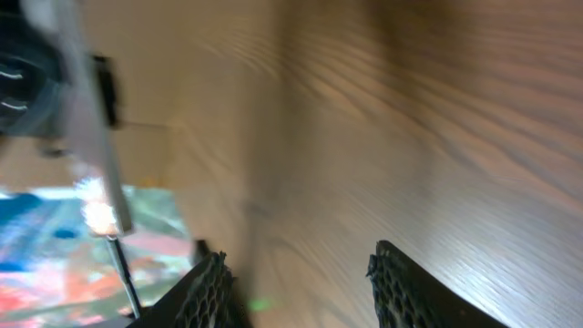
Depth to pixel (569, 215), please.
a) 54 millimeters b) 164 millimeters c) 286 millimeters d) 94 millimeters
b
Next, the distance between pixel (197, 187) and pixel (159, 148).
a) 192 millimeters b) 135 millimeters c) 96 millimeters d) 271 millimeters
d
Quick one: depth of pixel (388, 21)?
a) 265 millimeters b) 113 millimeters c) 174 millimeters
a
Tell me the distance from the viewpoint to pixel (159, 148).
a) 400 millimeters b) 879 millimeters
b
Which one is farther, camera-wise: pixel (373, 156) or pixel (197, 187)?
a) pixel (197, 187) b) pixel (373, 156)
a
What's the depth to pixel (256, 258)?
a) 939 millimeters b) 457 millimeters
b
